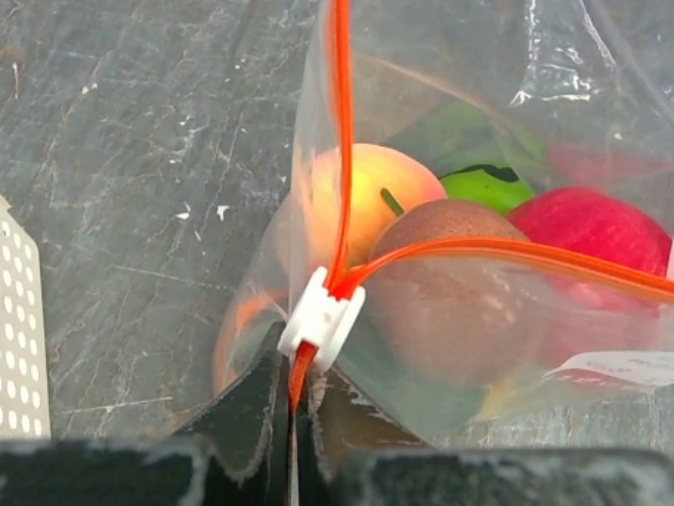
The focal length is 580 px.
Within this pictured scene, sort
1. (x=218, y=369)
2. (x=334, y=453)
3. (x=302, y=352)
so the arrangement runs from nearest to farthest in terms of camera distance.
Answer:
(x=334, y=453)
(x=302, y=352)
(x=218, y=369)

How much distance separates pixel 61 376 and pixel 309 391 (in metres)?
0.280

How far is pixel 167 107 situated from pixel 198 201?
80 millimetres

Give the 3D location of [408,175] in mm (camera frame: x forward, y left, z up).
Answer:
(269, -33, 36)

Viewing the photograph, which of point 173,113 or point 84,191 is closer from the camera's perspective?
point 84,191

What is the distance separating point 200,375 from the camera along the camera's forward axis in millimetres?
330

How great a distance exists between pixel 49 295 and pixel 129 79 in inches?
6.61

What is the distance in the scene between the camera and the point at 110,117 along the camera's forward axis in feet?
1.299

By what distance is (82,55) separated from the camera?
1.365 ft

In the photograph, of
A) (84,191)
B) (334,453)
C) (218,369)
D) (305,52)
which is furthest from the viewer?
(305,52)

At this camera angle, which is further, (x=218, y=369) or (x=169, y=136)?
(x=169, y=136)

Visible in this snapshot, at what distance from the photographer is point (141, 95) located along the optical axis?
0.405 metres

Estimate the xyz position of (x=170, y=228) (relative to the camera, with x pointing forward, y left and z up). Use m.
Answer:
(0.365, 0.107, 0.016)

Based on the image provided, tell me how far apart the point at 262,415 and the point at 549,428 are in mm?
285

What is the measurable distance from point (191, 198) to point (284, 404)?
298mm

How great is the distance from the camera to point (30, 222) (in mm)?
362

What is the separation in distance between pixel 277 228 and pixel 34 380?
6.41 inches

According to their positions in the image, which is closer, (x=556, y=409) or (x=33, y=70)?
(x=556, y=409)

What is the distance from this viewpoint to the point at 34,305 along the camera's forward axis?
1.055 ft

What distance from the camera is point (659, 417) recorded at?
0.335m

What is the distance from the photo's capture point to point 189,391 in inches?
12.83

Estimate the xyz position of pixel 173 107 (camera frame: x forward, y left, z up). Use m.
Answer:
(0.402, 0.116, 0.103)

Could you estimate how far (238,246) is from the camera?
1.190 ft
